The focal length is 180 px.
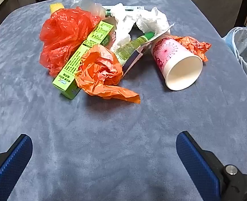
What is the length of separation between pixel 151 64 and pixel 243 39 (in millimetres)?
356

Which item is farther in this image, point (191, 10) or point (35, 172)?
point (191, 10)

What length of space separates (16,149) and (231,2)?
3.899ft

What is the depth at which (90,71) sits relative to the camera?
0.739 feet

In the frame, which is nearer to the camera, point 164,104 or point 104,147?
point 104,147

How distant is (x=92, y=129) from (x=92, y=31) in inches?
6.55

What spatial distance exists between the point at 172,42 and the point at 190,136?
21.3 cm

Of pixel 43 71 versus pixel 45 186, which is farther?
pixel 43 71

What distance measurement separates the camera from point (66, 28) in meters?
0.243

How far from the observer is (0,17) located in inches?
21.02

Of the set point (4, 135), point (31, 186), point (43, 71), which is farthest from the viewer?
point (43, 71)

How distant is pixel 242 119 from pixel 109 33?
283 millimetres

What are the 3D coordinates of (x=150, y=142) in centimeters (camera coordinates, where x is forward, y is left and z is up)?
(24.5, -3.8, -5.9)

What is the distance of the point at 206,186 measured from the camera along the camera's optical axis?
0.077 meters

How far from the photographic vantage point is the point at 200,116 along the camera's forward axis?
0.264 metres

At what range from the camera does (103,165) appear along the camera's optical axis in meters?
0.227

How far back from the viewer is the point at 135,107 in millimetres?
277

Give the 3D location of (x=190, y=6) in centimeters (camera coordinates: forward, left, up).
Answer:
(47.3, -22.3, 28.7)

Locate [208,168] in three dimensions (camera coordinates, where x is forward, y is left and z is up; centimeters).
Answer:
(8.0, -4.5, -3.6)

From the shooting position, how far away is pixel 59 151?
238 mm

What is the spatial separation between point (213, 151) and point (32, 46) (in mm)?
441

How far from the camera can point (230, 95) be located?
0.284 meters

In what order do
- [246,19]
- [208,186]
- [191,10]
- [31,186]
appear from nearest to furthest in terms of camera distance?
[208,186] → [31,186] → [191,10] → [246,19]
